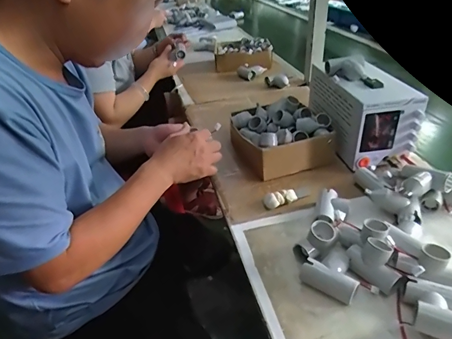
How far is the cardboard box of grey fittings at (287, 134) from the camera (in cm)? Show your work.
Endpoints: (232, 145), (331, 119)
Real span: about 22.5 cm
Span in the image = sqrt((331 - 232)^2 + (145 - 119)^2) = 102 px
Focal length: about 350 px
Distance = focal length * real span / span in the image = 350 * 22.5 / 102 = 77.2 cm
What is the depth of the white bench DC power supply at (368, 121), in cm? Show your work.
Endpoints: (309, 106), (426, 106)
Real span: about 25.4 cm
Span in the image = 426 - 309 = 117 px
Distance = focal length * real span / span in the image = 350 * 25.4 / 117 = 76.0 cm
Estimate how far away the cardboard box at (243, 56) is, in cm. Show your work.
Endpoints: (214, 56), (272, 52)
Real span: about 22.8 cm
Span in the image = sqrt((272 - 214)^2 + (56 - 52)^2) = 58 px
Distance = focal length * real span / span in the image = 350 * 22.8 / 58 = 137.6 cm
